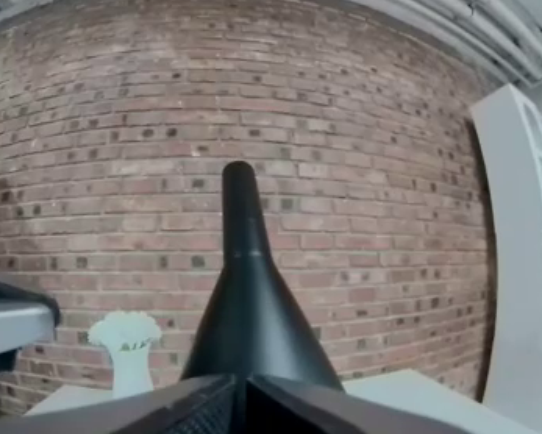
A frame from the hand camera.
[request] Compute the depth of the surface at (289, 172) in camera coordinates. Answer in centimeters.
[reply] It's roughly 78.1 cm from the lens.
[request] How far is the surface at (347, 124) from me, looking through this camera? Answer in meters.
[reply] The surface at (347, 124) sits about 0.880 m away.
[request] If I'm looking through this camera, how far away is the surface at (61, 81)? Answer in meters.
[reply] The camera is 0.660 m from the surface at (61, 81).
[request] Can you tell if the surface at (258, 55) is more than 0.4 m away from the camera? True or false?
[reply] true
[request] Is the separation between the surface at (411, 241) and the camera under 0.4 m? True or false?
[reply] false
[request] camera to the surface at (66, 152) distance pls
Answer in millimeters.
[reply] That's 619 mm.
